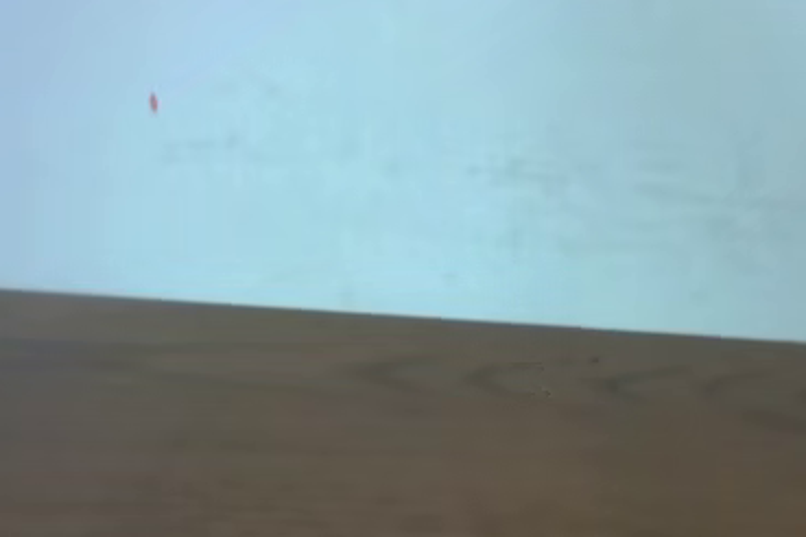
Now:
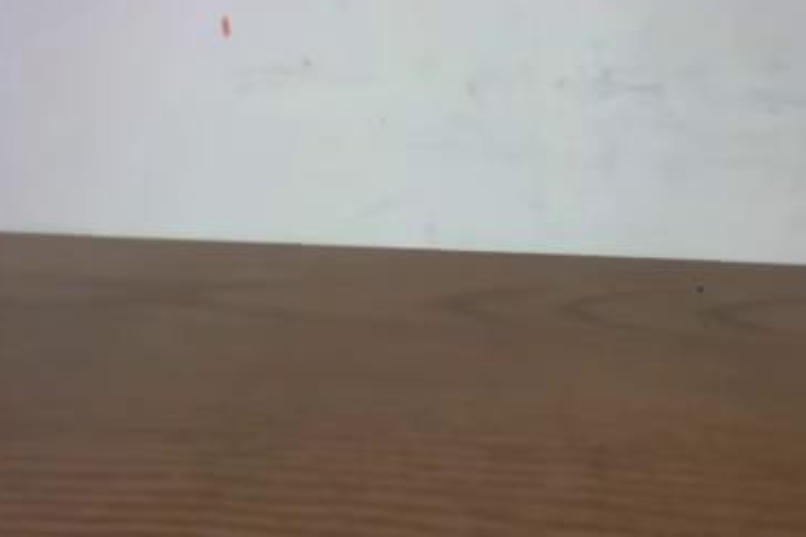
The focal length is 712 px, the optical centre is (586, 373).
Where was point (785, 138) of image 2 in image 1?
[673, 227]
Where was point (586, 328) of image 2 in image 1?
[489, 398]
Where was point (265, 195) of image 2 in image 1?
[182, 256]
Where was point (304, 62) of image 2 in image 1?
[228, 137]
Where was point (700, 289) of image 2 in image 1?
[594, 358]
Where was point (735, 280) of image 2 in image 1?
[626, 350]
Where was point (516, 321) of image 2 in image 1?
[425, 390]
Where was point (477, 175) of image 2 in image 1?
[392, 247]
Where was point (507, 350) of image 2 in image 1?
[416, 420]
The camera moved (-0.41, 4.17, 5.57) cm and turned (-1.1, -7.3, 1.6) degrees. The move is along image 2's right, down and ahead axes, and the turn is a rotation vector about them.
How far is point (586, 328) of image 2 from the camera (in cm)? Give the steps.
Match in image 1: (489, 398)
Lens distortion: small
Without the rotation = (489, 398) rotated by (1.1, 7.3, -1.6) degrees = (581, 386)
Parallax in y = 386 - 328 = 58 px
Pixels from centre = 386 - 373 = 13 px
Depth = (focal length × move down - pixels from centre × move ahead) / parallax = (712 × 4.17 - 13 × 5.57) / 58 = (2969.04 - 72.41) / 58 = 2896.63 / 58 = 49.9 cm
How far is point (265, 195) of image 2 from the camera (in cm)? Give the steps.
Match in image 1: (182, 256)
Lens distortion: small
Without the rotation = (182, 256) rotated by (1.1, 7.3, -1.6) degrees = (290, 259)
Parallax in y = 259 - 195 = 64 px
Pixels from centre = 259 - 373 = -114 px
Depth = (focal length × move down - pixels from centre × move ahead) / parallax = (712 × 4.17 - (-114) × 5.57) / 64 = (2969.04 - (-634.98)) / 64 = 3604.02 / 64 = 56.3 cm
